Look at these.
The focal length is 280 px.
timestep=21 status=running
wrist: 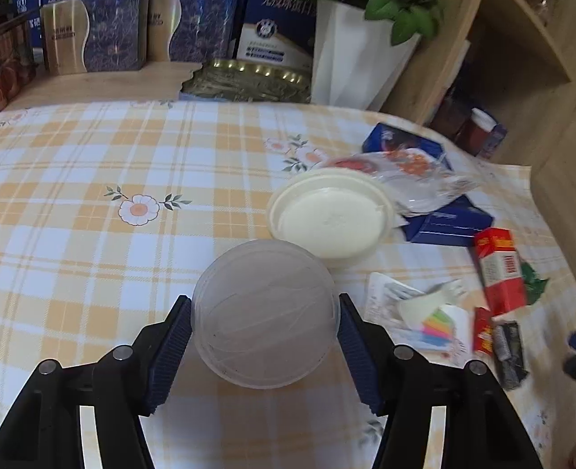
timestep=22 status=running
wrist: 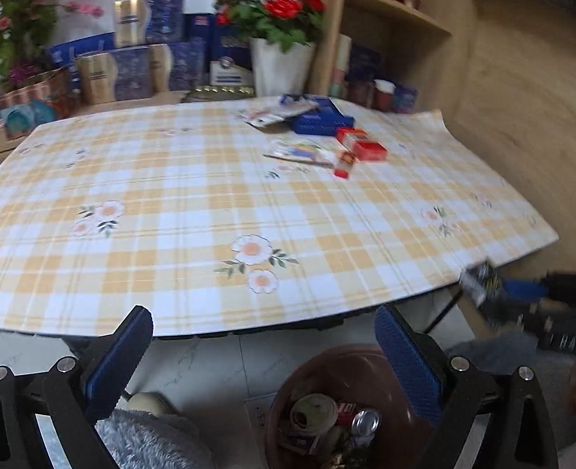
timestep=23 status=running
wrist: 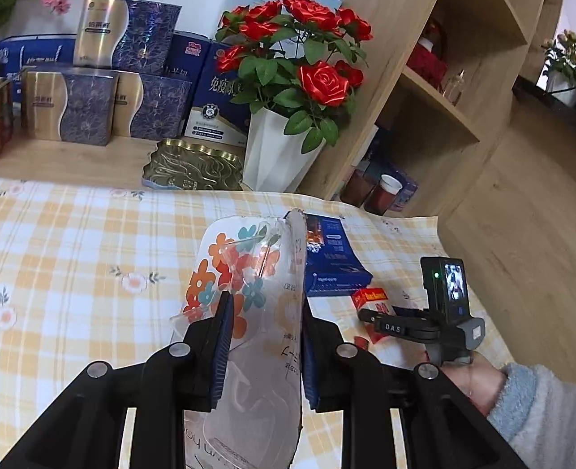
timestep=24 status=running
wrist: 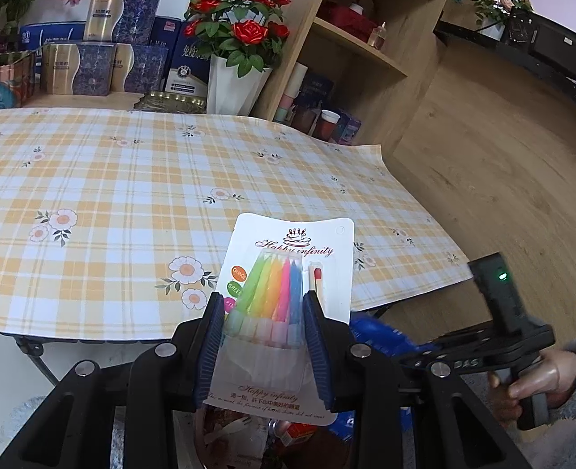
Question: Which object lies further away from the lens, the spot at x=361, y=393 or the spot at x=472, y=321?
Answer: the spot at x=472, y=321

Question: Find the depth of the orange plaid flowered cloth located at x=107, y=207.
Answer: approximately 30.1 centimeters

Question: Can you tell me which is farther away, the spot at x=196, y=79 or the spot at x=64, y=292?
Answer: the spot at x=196, y=79

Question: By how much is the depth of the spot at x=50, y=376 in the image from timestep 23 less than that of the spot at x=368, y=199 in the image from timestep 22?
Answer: 20.5 centimeters

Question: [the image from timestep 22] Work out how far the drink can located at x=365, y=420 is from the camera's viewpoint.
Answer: approximately 38.6 centimeters

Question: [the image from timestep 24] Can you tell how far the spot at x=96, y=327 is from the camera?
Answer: approximately 19.5 centimeters

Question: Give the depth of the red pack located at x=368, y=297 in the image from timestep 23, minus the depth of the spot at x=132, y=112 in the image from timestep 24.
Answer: -10.7 centimeters

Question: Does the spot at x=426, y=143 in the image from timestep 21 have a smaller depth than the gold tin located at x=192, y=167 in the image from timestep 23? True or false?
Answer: true

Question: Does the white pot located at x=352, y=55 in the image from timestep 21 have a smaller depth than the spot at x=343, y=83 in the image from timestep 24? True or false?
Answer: true

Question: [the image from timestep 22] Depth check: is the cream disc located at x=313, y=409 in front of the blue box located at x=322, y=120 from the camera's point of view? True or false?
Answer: true

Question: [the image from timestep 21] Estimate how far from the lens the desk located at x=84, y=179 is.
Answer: approximately 17.9 centimeters

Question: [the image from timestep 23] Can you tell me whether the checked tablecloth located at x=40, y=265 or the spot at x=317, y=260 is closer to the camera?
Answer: the checked tablecloth located at x=40, y=265

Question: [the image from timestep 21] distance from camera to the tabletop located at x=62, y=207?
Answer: approximately 15.7 centimeters

